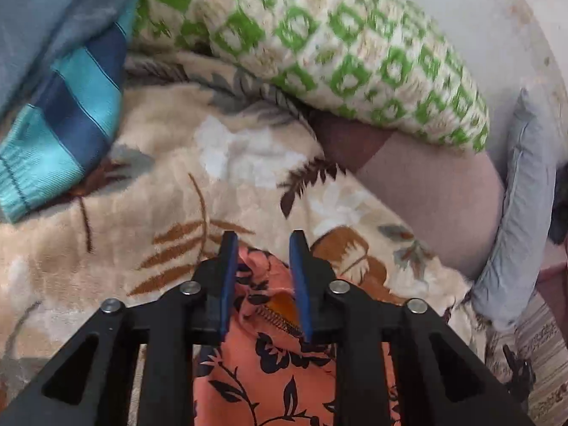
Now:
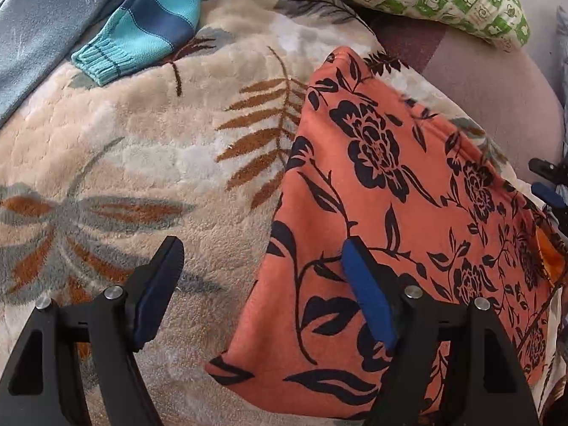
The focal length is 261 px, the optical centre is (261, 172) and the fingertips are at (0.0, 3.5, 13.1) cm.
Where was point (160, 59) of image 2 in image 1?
[70, 189]
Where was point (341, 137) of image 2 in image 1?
[249, 336]
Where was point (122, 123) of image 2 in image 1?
[37, 286]
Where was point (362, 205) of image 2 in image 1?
[264, 389]
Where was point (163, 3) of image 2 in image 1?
[79, 99]
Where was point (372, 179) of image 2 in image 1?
[276, 364]
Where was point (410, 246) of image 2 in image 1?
[306, 404]
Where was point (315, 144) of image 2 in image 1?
[224, 346]
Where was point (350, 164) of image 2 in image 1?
[256, 358]
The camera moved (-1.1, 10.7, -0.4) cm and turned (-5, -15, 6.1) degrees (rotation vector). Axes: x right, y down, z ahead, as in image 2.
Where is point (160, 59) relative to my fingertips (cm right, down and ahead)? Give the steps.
Match in image 1: (70, 189)
Lens distortion: too large to triangulate
Estimated depth ≈ 19.3 cm
Right of the camera ≈ -8.5 cm
Down from the camera ≈ -9.5 cm
From the fingertips = (right, down, depth) - fingertips = (-8.5, -9.5, 19.3) - (0.0, 3.5, 13.1) = (-8.5, -13.0, 6.2) cm
Would the fingertips close on that exact spot? no
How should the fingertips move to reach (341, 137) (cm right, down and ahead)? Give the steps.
Match in image 1: (249, 336)
Lens distortion: too large to triangulate
Estimated depth ≈ 15.0 cm
Right of the camera ≈ 4.8 cm
Down from the camera ≈ -2.1 cm
From the fingertips = (right, down, depth) - fingertips = (4.8, -2.1, 15.0) - (0.0, 3.5, 13.1) = (4.8, -5.6, 1.9) cm
Would the fingertips close on that exact spot? no
